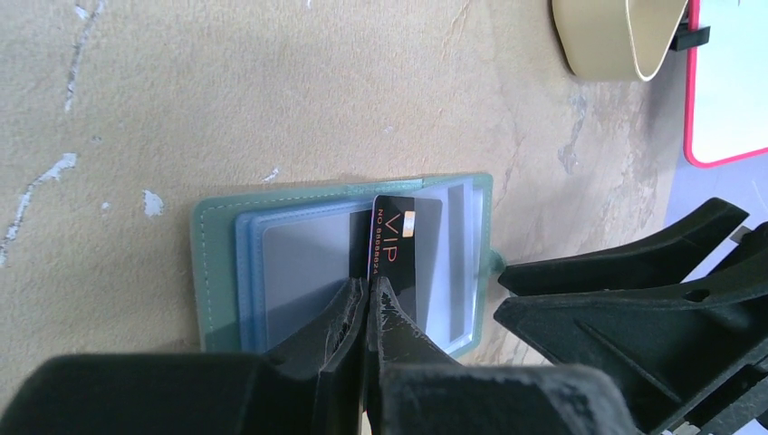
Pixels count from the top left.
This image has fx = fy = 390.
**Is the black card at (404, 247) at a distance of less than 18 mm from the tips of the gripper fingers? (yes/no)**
No

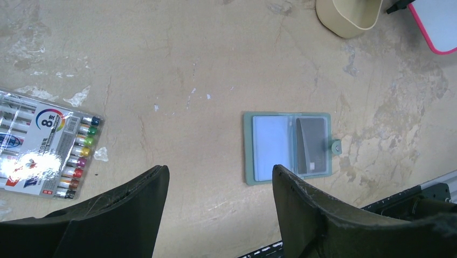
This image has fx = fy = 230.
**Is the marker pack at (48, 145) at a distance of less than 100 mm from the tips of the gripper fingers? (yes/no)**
No

